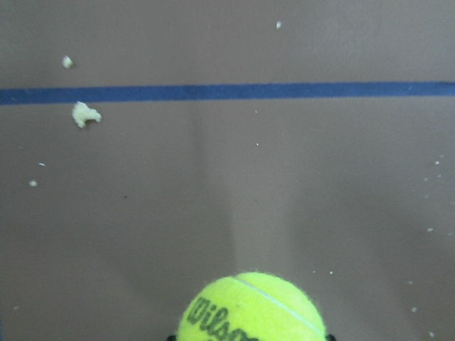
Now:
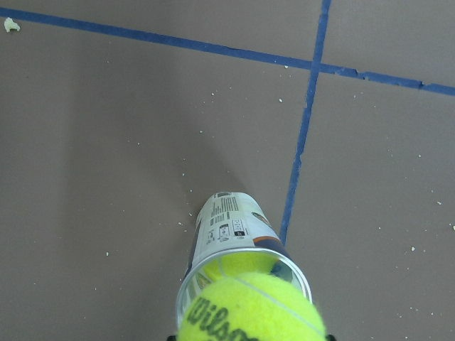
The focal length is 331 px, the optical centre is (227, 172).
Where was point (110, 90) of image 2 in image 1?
[270, 191]
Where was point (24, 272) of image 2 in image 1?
out of view
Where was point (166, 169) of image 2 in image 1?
[385, 306]
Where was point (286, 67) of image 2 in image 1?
out of view
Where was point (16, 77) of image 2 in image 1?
[106, 202]
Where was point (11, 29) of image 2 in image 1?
[86, 121]
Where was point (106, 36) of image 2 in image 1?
[248, 104]
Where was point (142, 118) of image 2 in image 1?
[331, 227]
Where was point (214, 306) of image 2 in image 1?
moved
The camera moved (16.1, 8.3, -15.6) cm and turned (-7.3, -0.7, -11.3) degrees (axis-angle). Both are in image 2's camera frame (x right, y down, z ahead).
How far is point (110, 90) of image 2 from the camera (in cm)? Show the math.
Same point in image 1: (270, 191)
Lens distortion: small
Without the rotation = (270, 191) rotated by (7.3, 0.7, 11.3) degrees = (274, 158)
Disparity in x = 274 - 110 = 164 px
Pixels from centre = 274 - 227 = 47 px
Depth = (focal length * move right - pixels from centre * move ahead) / disparity = (331 * 16.1 - 47 * (-15.6)) / 164 = (5329.1 - (-733.2)) / 164 = 6062.3 / 164 = 37.0 cm
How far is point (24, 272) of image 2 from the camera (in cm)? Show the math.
Same point in image 1: out of view, so can't triangulate
Depth by eye: about 39.1 cm
